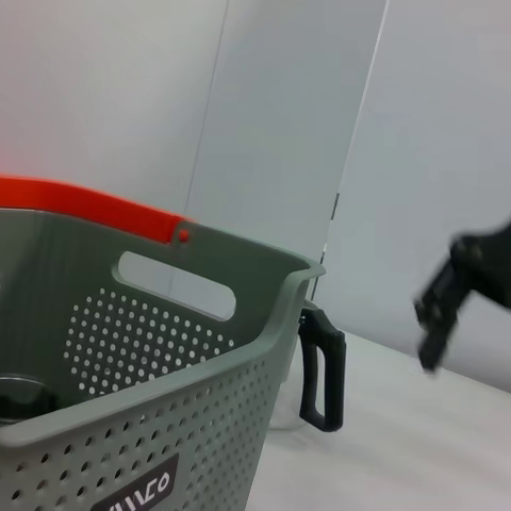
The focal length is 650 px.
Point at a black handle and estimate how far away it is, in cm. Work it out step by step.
Position in the image: (317, 332)
Endpoints: (322, 311), (322, 430)
Apparent size = 430 - 311 = 119 px
Actual size ≈ 10.9 cm
Distance from the camera = focal length · actual size / apparent size = 650 · 10.9 / 119 = 59.5 cm
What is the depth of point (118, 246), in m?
0.503
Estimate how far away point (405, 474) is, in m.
0.587
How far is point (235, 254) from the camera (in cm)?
45.3
